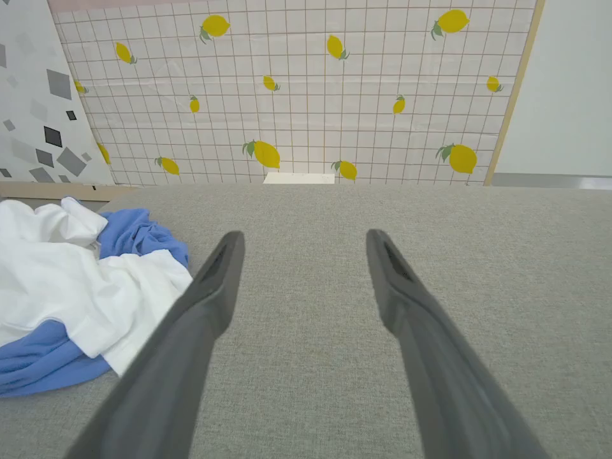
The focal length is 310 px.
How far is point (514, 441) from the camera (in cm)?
4.8
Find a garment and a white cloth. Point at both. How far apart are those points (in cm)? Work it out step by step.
Garment: pixel (41, 364), depth ≈ 21.4 cm
White cloth: pixel (36, 278), depth ≈ 24.0 cm
Offset across the image ≈ 6.2 cm
Depth offset = 24.0 − 21.4 = 2.6 cm
Straight-line distance = √(offset across the image² + depth offset²) = √(6.2² + 2.6²) = 6.7 cm
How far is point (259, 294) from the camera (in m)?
0.280
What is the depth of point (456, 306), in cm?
25.7
